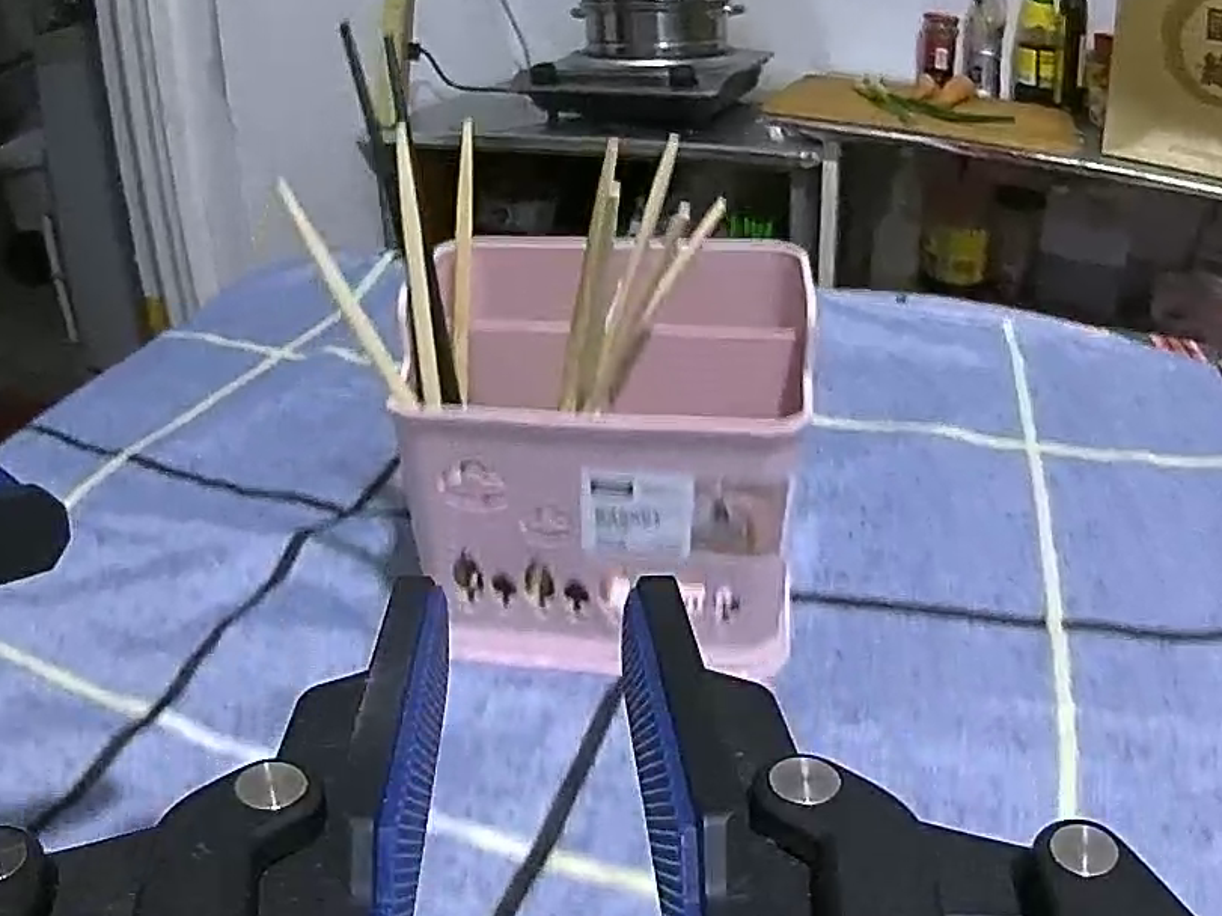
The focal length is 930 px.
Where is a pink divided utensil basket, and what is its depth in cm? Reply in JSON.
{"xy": [537, 516], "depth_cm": 32.3}
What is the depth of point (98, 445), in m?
0.524
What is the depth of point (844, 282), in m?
1.392
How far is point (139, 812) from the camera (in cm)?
28.2
